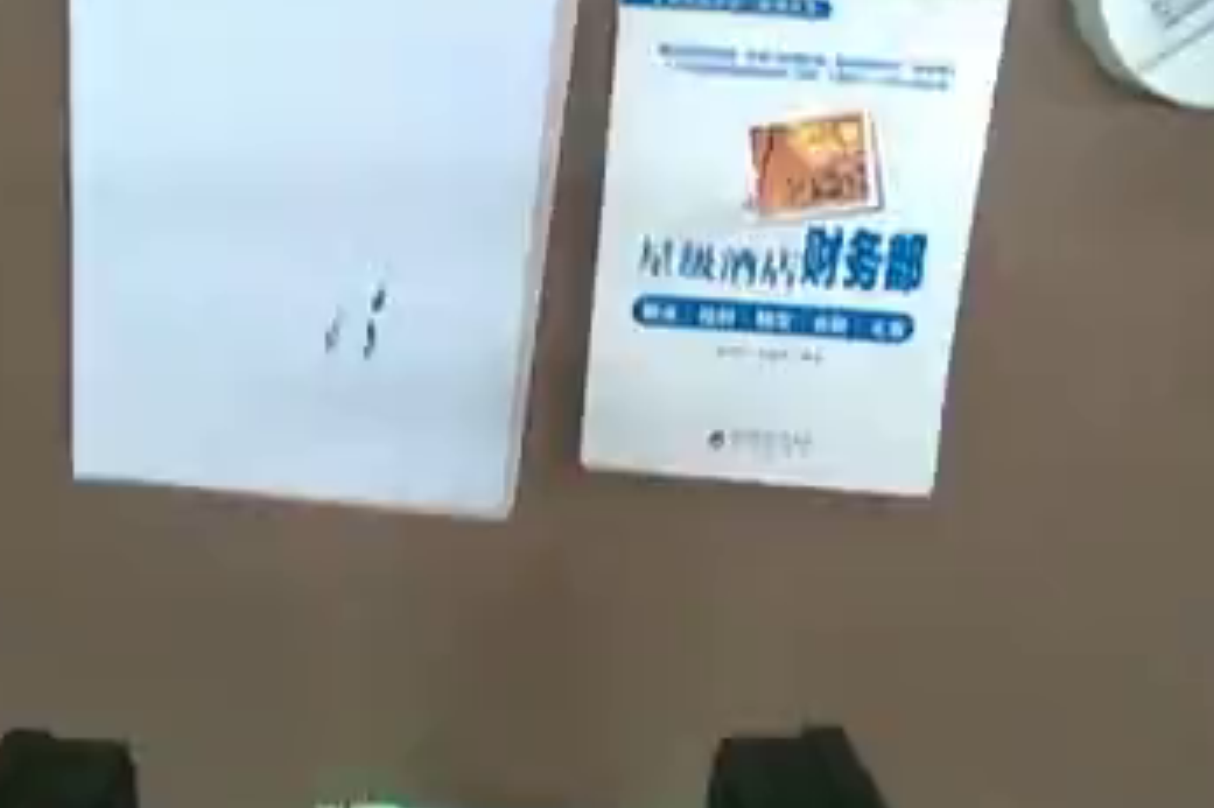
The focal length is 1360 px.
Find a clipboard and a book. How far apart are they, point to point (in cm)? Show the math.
Clipboard: pixel (316, 36), depth ≈ 60.5 cm
Book: pixel (799, 117), depth ≈ 60.4 cm
Gap in the image plane ≈ 21.8 cm
Depth gap = 60.5 - 60.4 = 0.1 cm
Total distance = √(gap in the image plane² + depth gap²) = √(21.8² + 0.1²) = 21.8 cm
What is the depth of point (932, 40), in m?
0.59
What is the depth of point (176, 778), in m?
0.74
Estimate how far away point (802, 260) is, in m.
0.63
